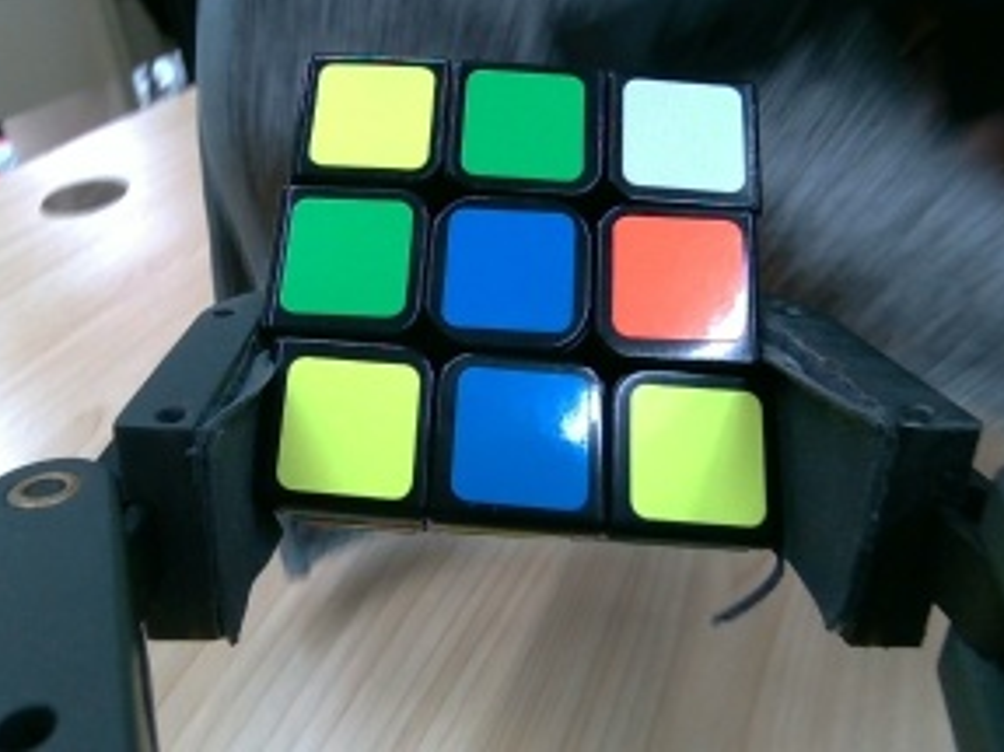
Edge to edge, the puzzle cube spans six centimetres.
